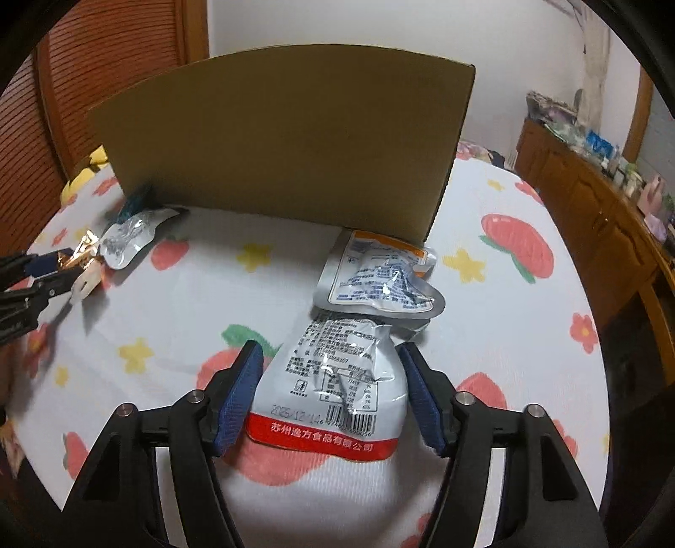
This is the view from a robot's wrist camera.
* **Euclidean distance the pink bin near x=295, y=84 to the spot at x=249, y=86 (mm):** not in frame
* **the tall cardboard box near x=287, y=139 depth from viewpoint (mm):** 134
